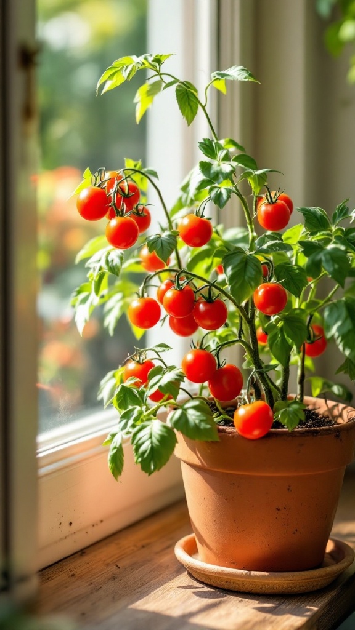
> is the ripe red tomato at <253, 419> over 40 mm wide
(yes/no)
no
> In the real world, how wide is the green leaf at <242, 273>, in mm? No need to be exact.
roughly 28 mm
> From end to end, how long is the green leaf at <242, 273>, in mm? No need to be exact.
roughly 41 mm
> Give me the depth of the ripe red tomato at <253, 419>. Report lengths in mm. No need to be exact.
roughly 815 mm
